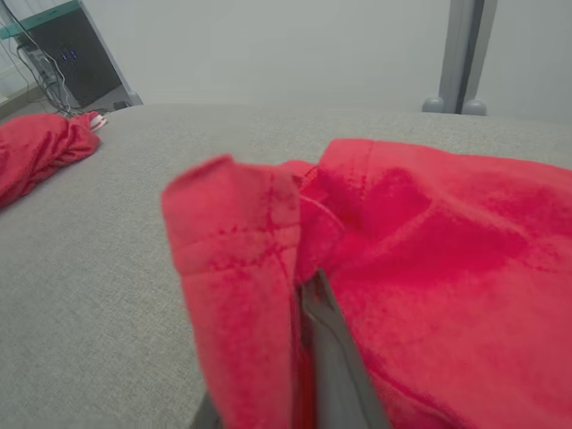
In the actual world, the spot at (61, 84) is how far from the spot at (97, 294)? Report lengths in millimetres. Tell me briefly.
1865 mm or so.
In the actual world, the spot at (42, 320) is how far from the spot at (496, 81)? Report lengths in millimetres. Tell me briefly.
670 mm or so.
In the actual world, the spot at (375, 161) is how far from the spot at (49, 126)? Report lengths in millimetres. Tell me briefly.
403 mm or so.
